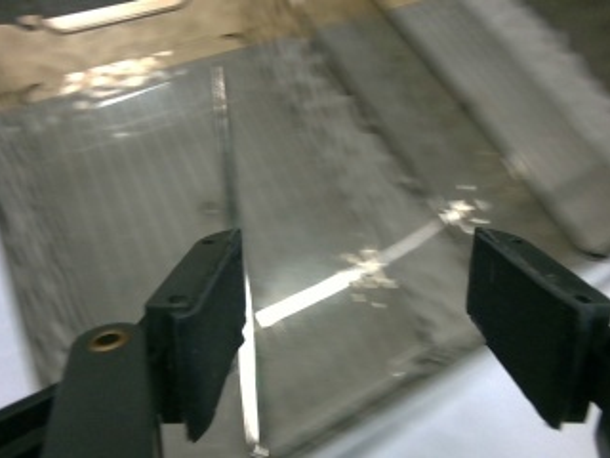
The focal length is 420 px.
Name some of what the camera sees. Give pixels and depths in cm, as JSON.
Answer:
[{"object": "thin chopstick", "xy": [227, 172], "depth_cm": 25.2}]

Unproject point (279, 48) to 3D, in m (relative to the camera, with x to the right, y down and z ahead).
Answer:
(-0.016, -0.112, 0.257)

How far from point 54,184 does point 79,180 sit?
0.01m

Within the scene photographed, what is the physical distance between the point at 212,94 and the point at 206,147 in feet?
0.14

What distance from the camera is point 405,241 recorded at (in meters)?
0.24

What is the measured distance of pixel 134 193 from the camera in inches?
9.45

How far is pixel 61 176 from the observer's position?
9.46 inches

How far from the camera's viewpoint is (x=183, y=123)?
0.27 m

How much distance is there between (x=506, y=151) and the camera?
11.07 inches

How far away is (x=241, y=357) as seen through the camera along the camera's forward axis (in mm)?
207

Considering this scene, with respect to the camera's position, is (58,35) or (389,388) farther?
(58,35)

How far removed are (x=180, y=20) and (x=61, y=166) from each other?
0.12 meters

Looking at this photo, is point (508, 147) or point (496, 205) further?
point (508, 147)

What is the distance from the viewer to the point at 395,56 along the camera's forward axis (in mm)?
309

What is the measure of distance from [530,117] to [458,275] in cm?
14.7

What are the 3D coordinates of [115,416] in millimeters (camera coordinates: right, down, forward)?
(-23, 23, 51)

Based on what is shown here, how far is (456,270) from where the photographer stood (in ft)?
0.79

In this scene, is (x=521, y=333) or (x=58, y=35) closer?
(x=521, y=333)
